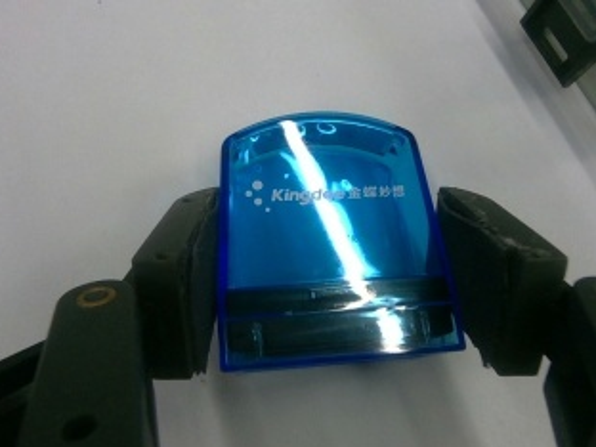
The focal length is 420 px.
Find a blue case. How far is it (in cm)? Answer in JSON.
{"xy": [335, 287], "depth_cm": 8.2}
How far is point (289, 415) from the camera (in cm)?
9.5
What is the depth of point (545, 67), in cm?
13.5
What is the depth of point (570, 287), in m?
0.069
